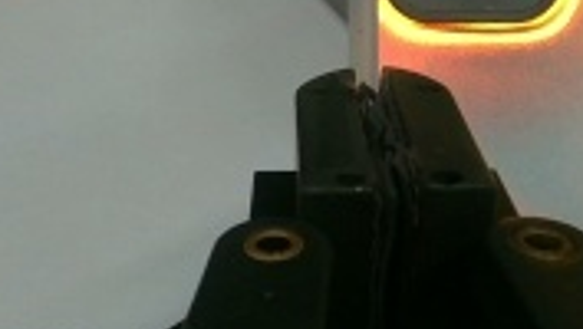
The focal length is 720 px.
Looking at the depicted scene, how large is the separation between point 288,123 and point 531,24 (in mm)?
158

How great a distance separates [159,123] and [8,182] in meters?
0.057

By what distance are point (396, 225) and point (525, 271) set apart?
0.016 m

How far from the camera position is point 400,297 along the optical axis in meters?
0.079

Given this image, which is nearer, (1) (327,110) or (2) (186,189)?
(1) (327,110)

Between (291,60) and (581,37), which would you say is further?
(291,60)

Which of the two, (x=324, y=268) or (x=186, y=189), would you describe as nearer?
(x=324, y=268)

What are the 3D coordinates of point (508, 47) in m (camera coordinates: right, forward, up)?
(0.031, 0.102, 0.017)

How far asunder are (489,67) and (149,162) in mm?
170

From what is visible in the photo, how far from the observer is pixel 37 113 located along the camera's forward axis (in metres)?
0.277

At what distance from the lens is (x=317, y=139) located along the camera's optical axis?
0.279 ft

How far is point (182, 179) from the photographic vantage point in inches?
9.72

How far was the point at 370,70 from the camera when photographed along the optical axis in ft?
0.319

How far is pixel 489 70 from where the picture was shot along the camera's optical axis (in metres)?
0.103

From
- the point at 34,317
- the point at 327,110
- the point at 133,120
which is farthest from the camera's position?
the point at 133,120

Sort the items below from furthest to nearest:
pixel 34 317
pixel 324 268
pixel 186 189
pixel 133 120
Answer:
pixel 133 120 > pixel 186 189 > pixel 34 317 > pixel 324 268

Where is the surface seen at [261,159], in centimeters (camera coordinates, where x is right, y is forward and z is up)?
(-1.0, 24.7, 0.2)

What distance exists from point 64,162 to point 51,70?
52mm

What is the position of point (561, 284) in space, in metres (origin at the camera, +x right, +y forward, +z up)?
(0.024, 0.064, -0.011)

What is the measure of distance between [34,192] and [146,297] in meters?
0.064

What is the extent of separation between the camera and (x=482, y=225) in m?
0.075

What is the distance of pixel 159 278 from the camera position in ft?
0.736

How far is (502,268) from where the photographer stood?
6.8 centimetres
